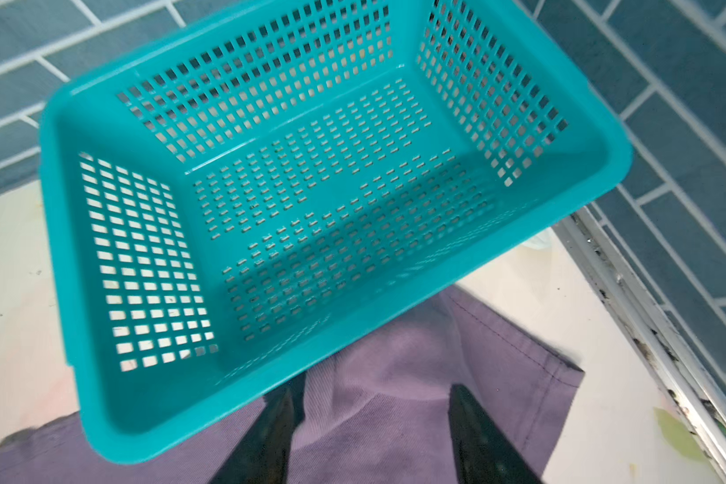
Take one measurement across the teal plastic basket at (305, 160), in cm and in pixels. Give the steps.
True span: about 35.9 cm
Edges: (58, 301), (534, 24)
Span in pixels = sqrt((534 - 58)^2 + (301 - 24)^2) = 551 px
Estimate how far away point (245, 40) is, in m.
0.257
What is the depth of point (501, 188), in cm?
28.1
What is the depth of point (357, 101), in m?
0.336
